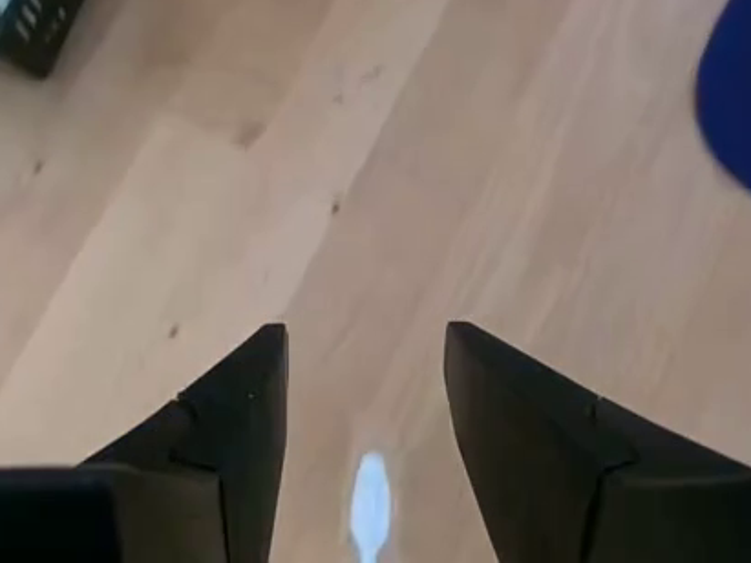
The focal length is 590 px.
How far forward of the tool tip is the white toothbrush near (370, 490), along the tool axis? ~8.2 centimeters
How far laterally do the gripper fingers have to travel to be aligned with the white toothbrush near (370, 490)? right 1.3 centimeters
